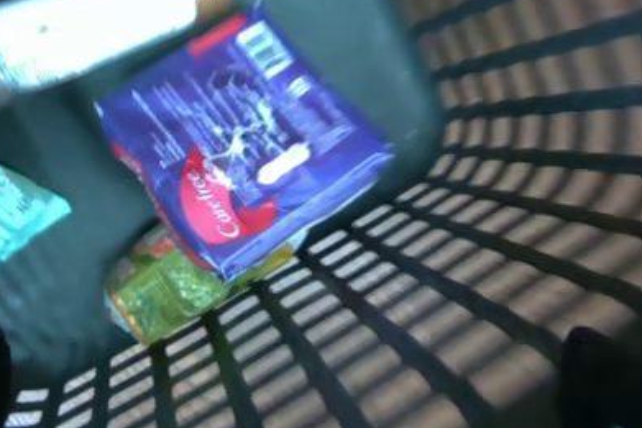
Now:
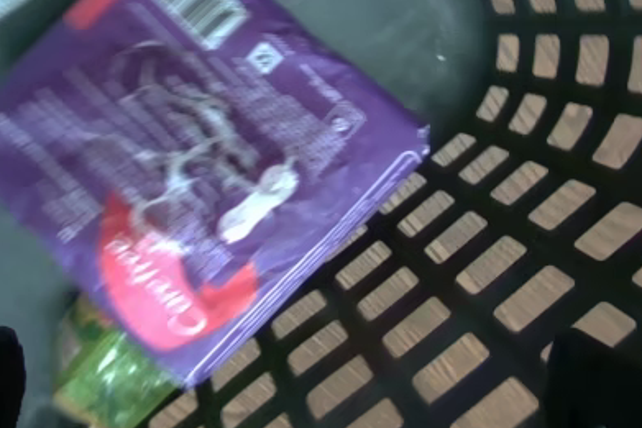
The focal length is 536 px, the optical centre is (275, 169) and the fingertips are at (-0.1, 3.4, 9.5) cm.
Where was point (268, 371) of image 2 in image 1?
[263, 309]
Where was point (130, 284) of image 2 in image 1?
[197, 199]
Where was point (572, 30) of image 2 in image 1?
[489, 114]
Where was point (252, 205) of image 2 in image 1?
[280, 163]
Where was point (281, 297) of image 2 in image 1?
[288, 227]
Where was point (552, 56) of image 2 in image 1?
[479, 131]
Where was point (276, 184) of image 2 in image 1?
[297, 154]
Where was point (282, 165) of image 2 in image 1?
[302, 144]
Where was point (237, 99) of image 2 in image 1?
[280, 107]
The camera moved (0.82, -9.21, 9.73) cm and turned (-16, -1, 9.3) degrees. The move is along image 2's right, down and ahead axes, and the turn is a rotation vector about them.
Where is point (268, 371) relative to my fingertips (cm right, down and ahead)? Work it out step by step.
In image 1: (263, 309)
Lens distortion: small
Corrected for the turn = (263, 309) rotated by (16, 1, -9.3) degrees = (283, 156)
Disparity in y = 156 - 371 = -215 px
Pixels from centre = 156 - 169 = -13 px
Depth = (focal length × move down - pixels from centre × move ahead) / disparity = (536 × (-9.21) - (-13) × 9.73) / (-215) = (-4936.56 - (-126.49)) / (-215) = -4810.07 / (-215) = 22.4 cm
Right of the camera = (x - centre x) × depth / focal length = (268 - 275) × 22.4 / 536 = -0.3 cm
Down from the camera = (y - centre y) × depth / focal length = (371 - 169) × 22.4 / 536 = 8.4 cm
From the fingertips = (right, down, depth) - fingertips = (-0.3, 8.4, 22.4) - (-0.1, 3.4, 9.5) = (-0.2, 5.0, 12.9) cm
Between the fingers? no
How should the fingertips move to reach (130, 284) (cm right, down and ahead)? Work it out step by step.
In image 1: (197, 199)
Lens distortion: small
Corrected for the turn = (197, 199) rotated by (16, 1, -9.3) degrees = (199, 60)
Disparity in y = 60 - 284 = -224 px
Pixels from centre = 60 - 169 = -109 px
Depth = (focal length × move down - pixels from centre × move ahead) / disparity = (536 × (-9.21) - (-109) × 9.73) / (-224) = (-4936.56 - (-1060.57)) / (-224) = -3875.99 / (-224) = 17.3 cm
Right of the camera = (x - centre x) × depth / focal length = (130 - 275) × 17.3 / 536 = -4.7 cm
Down from the camera = (y - centre y) × depth / focal length = (284 - 169) × 17.3 / 536 = 3.7 cm
From the fingertips = (right, down, depth) - fingertips = (-4.7, 3.7, 17.3) - (-0.1, 3.4, 9.5) = (-4.6, 0.3, 7.8) cm
Between the fingers? no
